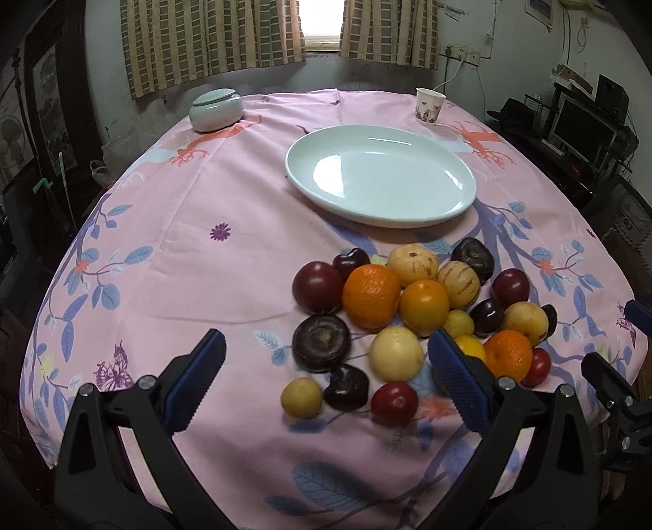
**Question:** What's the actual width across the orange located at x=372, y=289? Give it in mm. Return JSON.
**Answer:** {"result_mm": 41}

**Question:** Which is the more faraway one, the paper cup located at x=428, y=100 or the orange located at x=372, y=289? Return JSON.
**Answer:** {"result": "paper cup"}

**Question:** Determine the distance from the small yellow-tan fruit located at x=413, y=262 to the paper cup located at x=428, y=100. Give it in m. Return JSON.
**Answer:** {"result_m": 0.468}

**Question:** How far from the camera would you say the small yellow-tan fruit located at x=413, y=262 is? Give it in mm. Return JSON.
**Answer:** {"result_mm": 192}

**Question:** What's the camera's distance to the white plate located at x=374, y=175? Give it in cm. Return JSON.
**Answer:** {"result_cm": 32.3}

